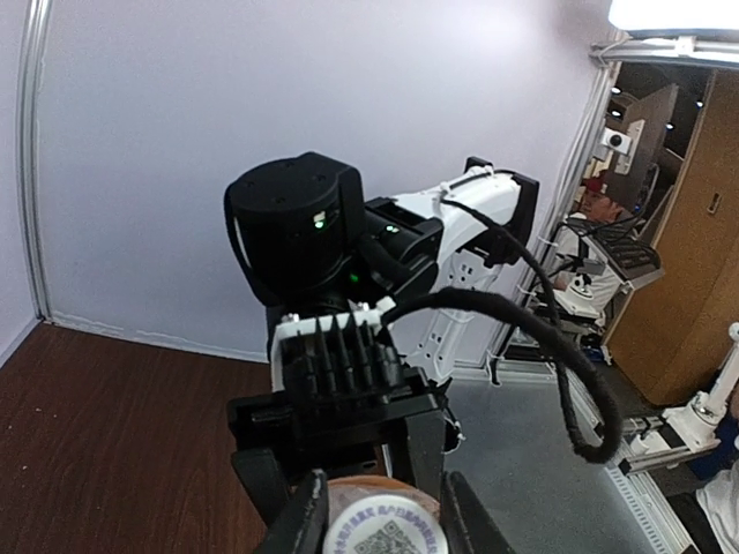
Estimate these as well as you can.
how much distance between gripper fingers and the cap seen at [383, 533]
Use centimeters. Leave out the unit.
1.5
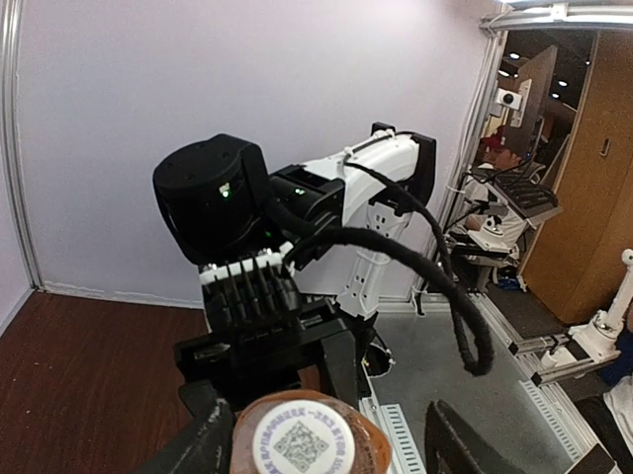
how much distance between gripper fingers and the white cap seen at [302, 444]
Use centimeters. Leave out the unit.
1.9
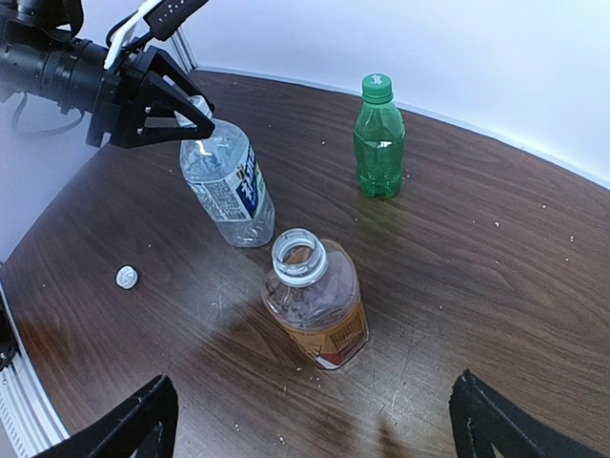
how much distance between gripper fingers and the green bottle seen at [379, 148]
Use centimeters. Leave out the unit.
28.9
